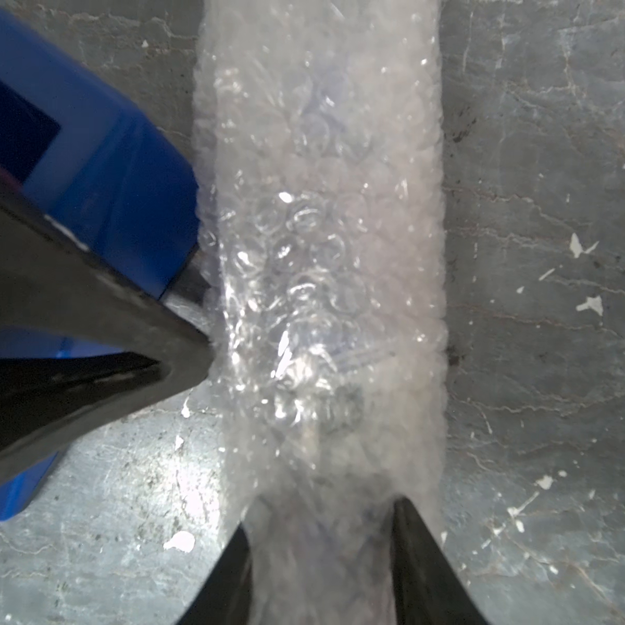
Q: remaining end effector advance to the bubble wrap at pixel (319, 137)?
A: 1.2 inches.
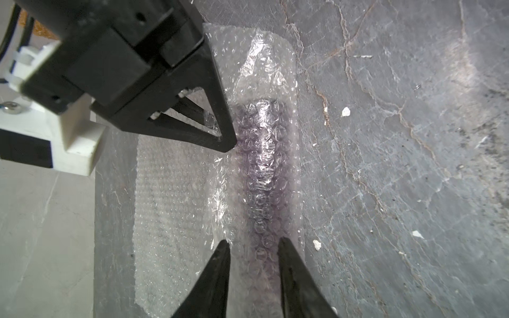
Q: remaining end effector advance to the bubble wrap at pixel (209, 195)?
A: 4.7 inches.
